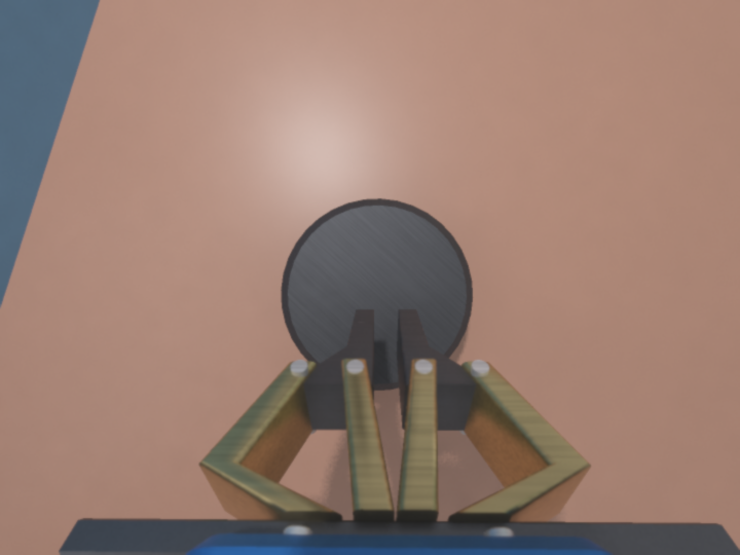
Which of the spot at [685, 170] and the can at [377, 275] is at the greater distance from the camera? The spot at [685, 170]
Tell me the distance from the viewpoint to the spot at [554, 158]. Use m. Approximately 0.185 m
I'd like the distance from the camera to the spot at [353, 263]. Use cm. Approximately 14.8 cm
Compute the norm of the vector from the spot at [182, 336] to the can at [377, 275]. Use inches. Approximately 4.4 in
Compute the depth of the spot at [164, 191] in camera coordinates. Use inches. Approximately 7.2 in
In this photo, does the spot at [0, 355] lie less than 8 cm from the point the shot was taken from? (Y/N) N
